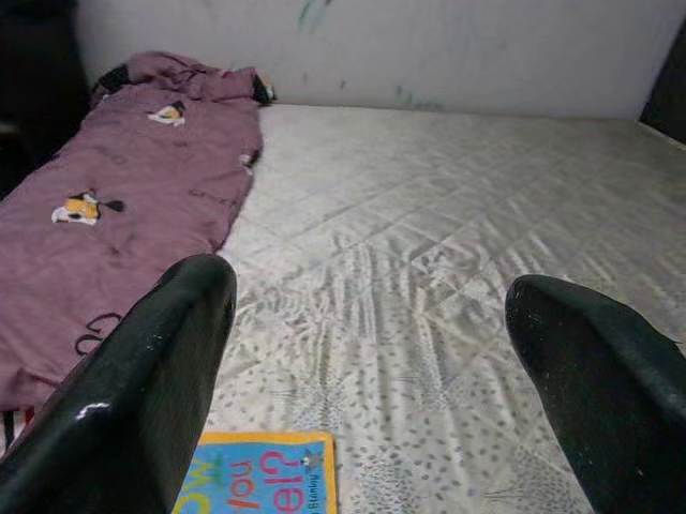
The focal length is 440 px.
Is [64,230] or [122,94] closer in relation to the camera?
[64,230]

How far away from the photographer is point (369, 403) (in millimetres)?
492

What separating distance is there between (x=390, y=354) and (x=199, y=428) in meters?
0.482

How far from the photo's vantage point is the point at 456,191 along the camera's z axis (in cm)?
93.8

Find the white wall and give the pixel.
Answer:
(450, 53)

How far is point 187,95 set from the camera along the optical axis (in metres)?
1.197

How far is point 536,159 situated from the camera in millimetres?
1132

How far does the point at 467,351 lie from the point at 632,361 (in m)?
0.523

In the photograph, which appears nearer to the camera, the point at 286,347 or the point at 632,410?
the point at 632,410

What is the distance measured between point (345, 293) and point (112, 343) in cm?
58.0

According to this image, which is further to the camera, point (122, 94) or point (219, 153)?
point (122, 94)

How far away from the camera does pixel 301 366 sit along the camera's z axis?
0.530 meters

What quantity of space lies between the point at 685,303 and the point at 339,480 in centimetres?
61.9

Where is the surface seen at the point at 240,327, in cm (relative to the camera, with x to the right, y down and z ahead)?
(-13.8, 8.9, 57.8)

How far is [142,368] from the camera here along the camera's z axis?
61 millimetres

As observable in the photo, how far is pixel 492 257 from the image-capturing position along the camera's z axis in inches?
29.19

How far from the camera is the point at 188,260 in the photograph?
9.4 centimetres

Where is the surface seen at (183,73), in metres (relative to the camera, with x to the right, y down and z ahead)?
(-0.458, -0.537, 1.233)
